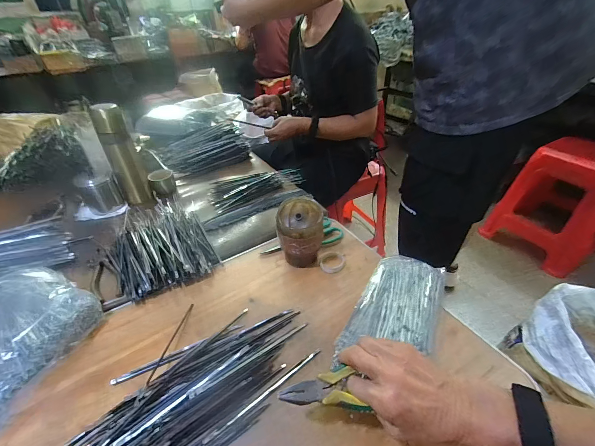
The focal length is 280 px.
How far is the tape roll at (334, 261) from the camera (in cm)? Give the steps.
Opposite edges: (318, 263), (345, 263)
Physical span ≈ 5.3 cm
Span in the image = 345 - 318 = 27 px
Distance = focal length × physical span / span in the image = 280 × 5.3 / 27 = 55.0 cm
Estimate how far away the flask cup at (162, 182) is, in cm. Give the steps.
Opposite edges: (157, 170), (167, 198)
Physical span ≈ 8.0 cm
Span in the image = √((167 - 157)² + (198 - 170)²) = 30 px
Distance = focal length × physical span / span in the image = 280 × 8.0 / 30 = 74.7 cm
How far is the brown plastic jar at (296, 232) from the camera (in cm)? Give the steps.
Opposite edges: (300, 197), (300, 268)
Physical span ≈ 13.5 cm
Span in the image = 268 - 197 = 71 px
Distance = focal length × physical span / span in the image = 280 × 13.5 / 71 = 53.2 cm
